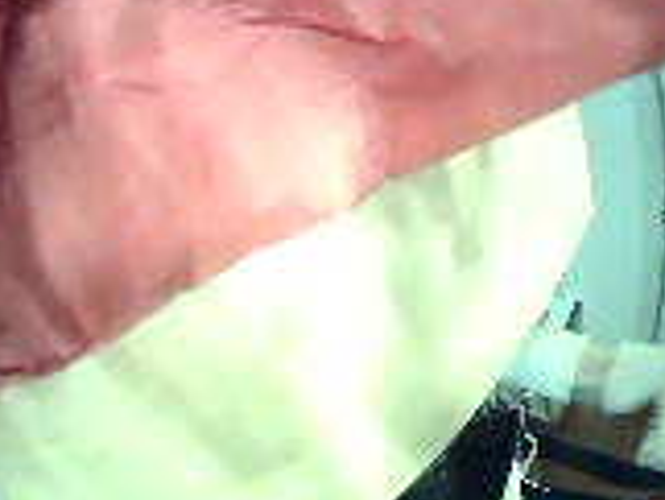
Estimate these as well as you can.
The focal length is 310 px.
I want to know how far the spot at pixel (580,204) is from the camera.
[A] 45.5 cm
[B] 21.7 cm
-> [A]
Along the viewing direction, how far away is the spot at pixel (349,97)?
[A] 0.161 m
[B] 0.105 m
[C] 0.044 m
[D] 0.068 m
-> [A]
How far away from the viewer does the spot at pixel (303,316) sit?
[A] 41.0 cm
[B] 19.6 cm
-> [B]
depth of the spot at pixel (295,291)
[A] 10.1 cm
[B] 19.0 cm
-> [B]
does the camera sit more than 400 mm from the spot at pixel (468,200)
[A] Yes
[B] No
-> [B]
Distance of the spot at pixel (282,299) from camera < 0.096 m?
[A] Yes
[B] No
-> [B]
